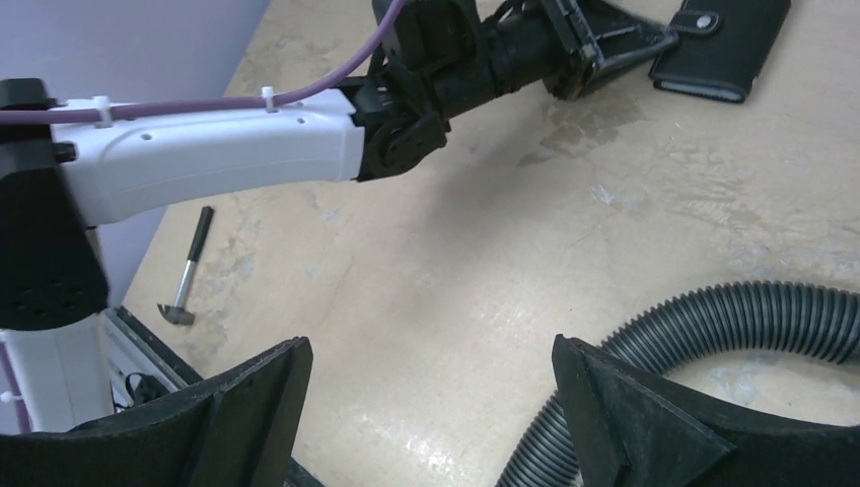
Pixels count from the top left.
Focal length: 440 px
The fingertips would draw level with the card holder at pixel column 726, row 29 after a forward move of 0.30m.
Compared with the jaws, the black ribbed hose is off to the right.
The arm's lateral step to align the jaws with the card holder is 0.24m right.
